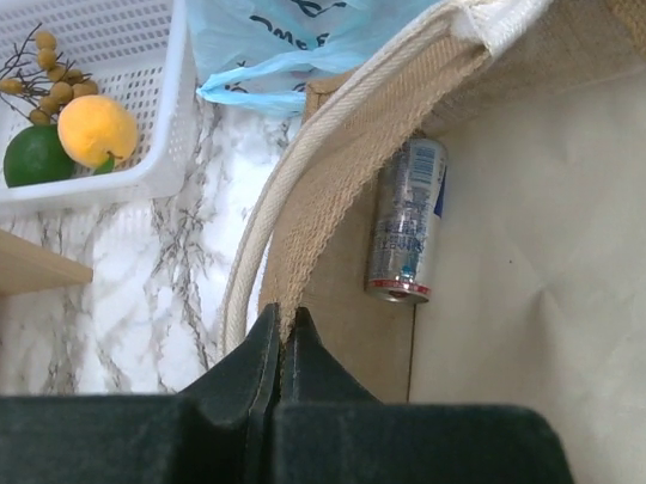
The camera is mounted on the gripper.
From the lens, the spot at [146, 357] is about 449 mm away.
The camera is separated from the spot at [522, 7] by 131 mm.
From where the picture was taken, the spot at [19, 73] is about 569 mm away.
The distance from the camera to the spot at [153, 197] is 497 mm.
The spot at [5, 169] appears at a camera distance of 498 mm.
